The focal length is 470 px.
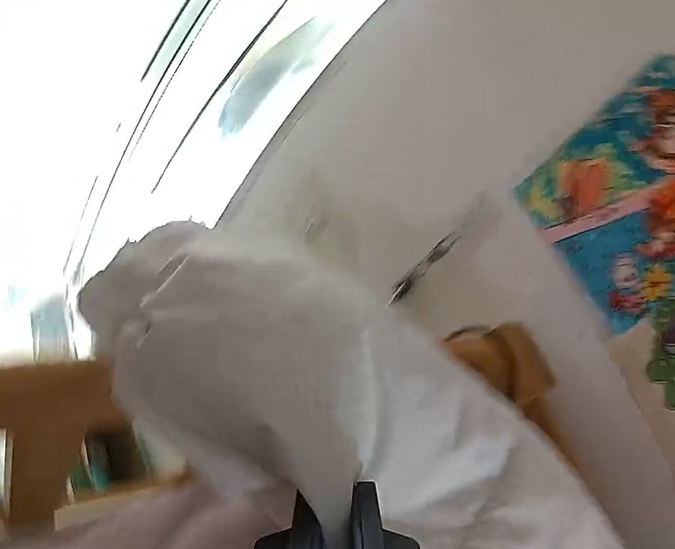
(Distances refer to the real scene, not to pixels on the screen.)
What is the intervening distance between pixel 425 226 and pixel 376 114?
22.7 centimetres

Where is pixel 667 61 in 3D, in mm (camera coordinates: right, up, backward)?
(519, 379, -553)

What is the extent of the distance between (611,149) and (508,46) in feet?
0.803

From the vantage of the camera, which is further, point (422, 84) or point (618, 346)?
point (422, 84)

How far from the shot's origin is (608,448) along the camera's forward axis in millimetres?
500

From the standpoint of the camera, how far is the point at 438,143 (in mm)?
699

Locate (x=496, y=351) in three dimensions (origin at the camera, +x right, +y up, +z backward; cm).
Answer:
(20.7, -9.4, -57.2)

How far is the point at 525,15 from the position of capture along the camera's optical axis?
2.210ft

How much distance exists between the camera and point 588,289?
0.556 meters

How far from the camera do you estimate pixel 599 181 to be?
1.892 feet

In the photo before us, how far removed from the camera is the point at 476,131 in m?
0.673

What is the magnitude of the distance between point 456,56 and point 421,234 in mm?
326

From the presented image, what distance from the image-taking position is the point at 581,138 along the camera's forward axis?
599 mm

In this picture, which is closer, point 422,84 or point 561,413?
point 561,413

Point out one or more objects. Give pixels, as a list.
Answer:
- window (146, 90)

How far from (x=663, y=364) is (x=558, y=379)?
0.493 ft

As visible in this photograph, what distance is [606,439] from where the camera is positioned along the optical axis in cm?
50.5

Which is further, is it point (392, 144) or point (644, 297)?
point (392, 144)
